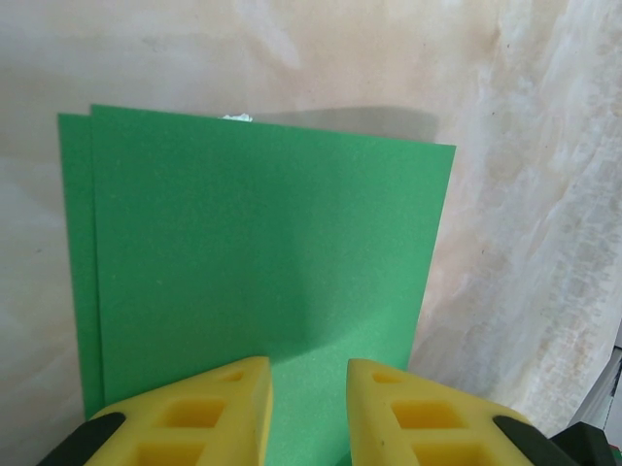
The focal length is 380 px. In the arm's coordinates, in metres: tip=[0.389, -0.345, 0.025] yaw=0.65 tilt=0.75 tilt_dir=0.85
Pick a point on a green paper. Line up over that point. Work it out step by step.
Green paper: pixel (74, 126)
Where the gripper would land: (293, 365)
Error right in the picture ≈ -0.040 m
Error up in the picture ≈ 0.060 m
Picture right, in the arm's axes = (cos(yaw), sin(yaw)) = (cos(0.65), sin(0.65)) = (0.796, 0.605)
Picture up, in the arm's axes = (-sin(yaw), cos(yaw)) = (-0.605, 0.796)
Move = error right × picture right + error up × picture up = -0.040 × (0.796, 0.605) + 0.060 × (-0.605, 0.796) = (-0.068, 0.024) m
Goal = tip + move = (0.389, -0.345) + (-0.068, 0.024) = (0.321, -0.321) m
Distance to move = √((-0.068)² + 0.024²) = 0.072 m
Lined up to begin with (within 0.02 m)? 0.072 ≥ 0.02, so no
